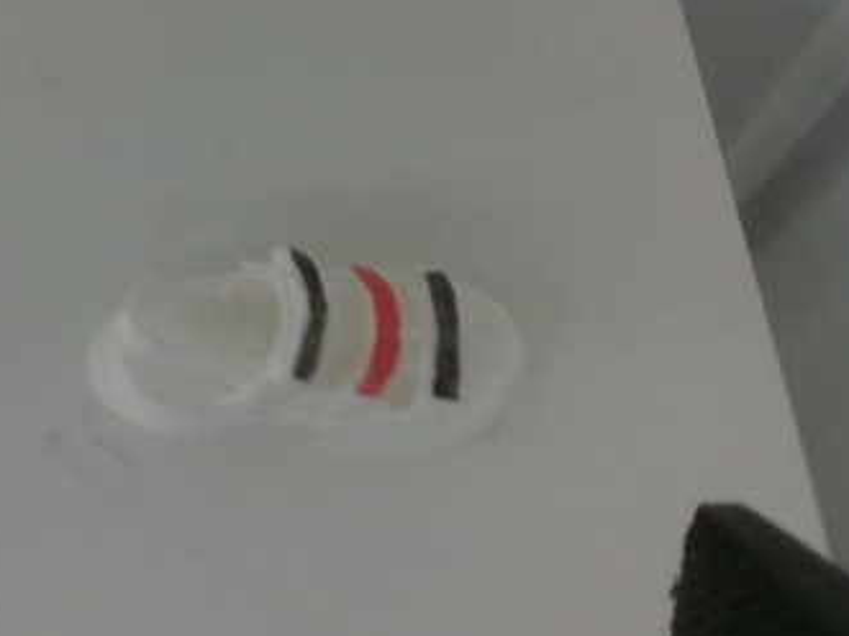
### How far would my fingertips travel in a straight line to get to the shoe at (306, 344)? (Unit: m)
0.217 m.

